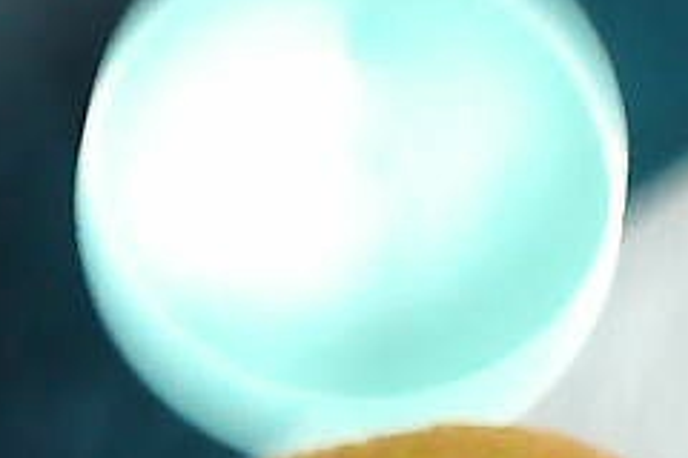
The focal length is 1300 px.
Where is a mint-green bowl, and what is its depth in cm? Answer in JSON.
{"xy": [351, 173], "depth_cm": 34.4}
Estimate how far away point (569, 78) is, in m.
0.305
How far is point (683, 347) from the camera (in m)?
0.356
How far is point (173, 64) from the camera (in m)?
0.311
